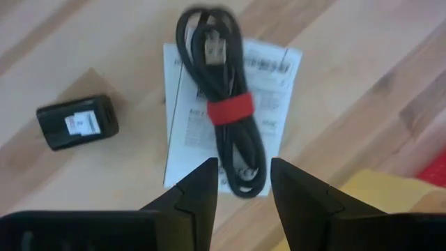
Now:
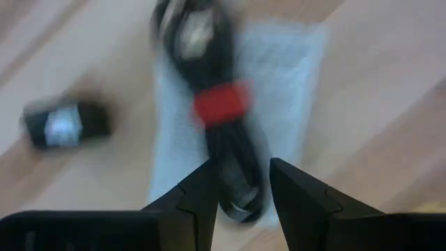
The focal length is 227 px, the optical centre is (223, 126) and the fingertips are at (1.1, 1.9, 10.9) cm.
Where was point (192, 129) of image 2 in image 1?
[203, 125]
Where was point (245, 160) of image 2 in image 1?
[250, 149]
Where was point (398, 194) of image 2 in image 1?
[346, 165]
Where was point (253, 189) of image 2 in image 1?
[253, 171]
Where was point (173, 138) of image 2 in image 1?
[185, 133]
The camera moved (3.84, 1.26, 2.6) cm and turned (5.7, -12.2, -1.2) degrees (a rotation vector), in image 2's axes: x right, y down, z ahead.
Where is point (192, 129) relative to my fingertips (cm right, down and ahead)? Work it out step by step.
In image 1: (203, 125)
Lens distortion: small
Corrected for the turn = (203, 125) rotated by (-5.7, 12.2, 1.2) degrees = (251, 148)
Parallax in x = 251 − 192 = 59 px
Pixels from centre = 251 − 223 = 28 px
Depth = (focal length × move right − pixels from centre × move ahead) / parallax = (227 × 3.84 − 28 × 2.6) / 59 = (871.68 − 72.8) / 59 = 798.88 / 59 = 13.5 cm
Right of the camera = (x − centre x) × depth / focal length = (192 − 223) × 13.5 / 227 = -1.8 cm
Down from the camera = (y − centre y) × depth / focal length = (129 − 126) × 13.5 / 227 = 0.2 cm
From the fingertips = (right, down, depth) − fingertips = (-1.8, 0.2, 13.5) − (1.1, 1.9, 10.9) = (-2.9, -1.7, 2.6) cm
Would closing now pinch that exact spot? no
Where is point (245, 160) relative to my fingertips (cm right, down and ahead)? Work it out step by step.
In image 1: (250, 149)
Lens distortion: small
Corrected for the turn = (250, 149) rotated by (-5.7, 12.2, 1.2) degrees = (301, 175)
Parallax in x = 301 − 245 = 56 px
Pixels from centre = 301 − 223 = 78 px
Depth = (focal length × move right − pixels from centre × move ahead) / parallax = (227 × 3.84 − 78 × 2.6) / 56 = (871.68 − 202.8) / 56 = 668.88 / 56 = 11.9 cm
Right of the camera = (x − centre x) × depth / focal length = (245 − 223) × 11.9 / 227 = 1.2 cm
Down from the camera = (y − centre y) × depth / focal length = (160 − 126) × 11.9 / 227 = 1.8 cm
From the fingertips = (right, down, depth) − fingertips = (1.2, 1.8, 11.9) − (1.1, 1.9, 10.9) = (0.1, -0.1, 1.0) cm
Would closing now pinch that exact spot? maybe
